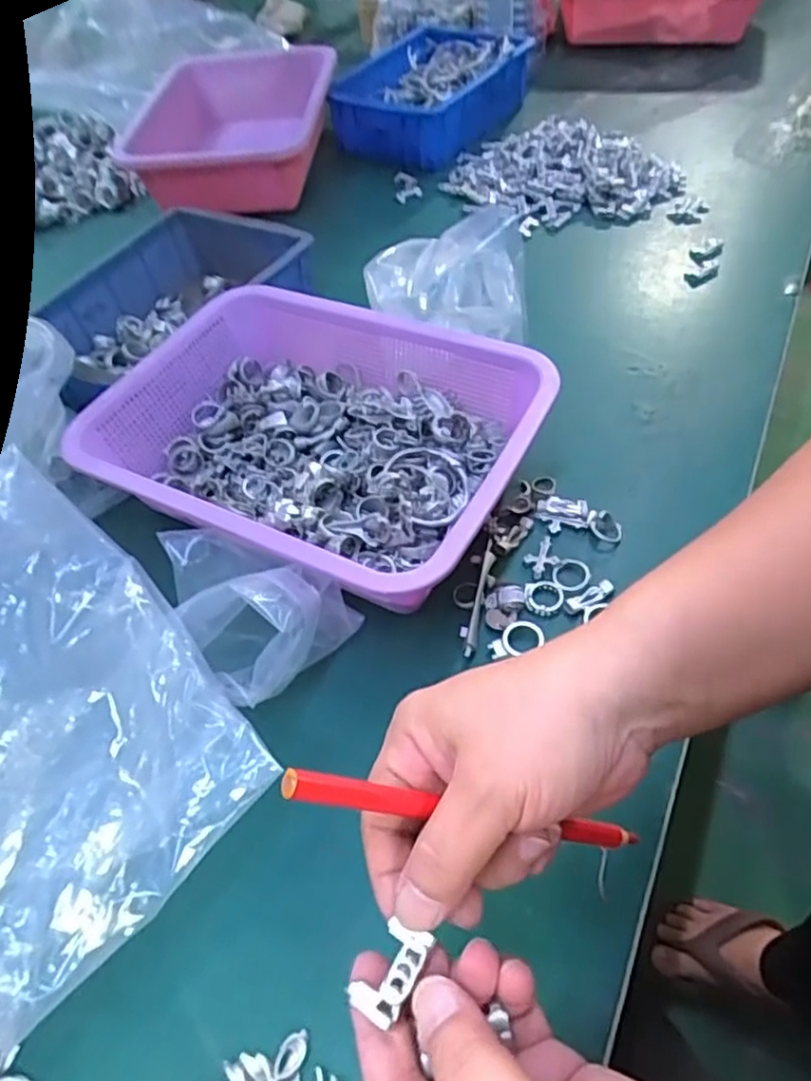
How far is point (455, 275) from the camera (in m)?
0.545
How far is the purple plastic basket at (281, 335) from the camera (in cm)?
49.4
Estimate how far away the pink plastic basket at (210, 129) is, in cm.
82.1
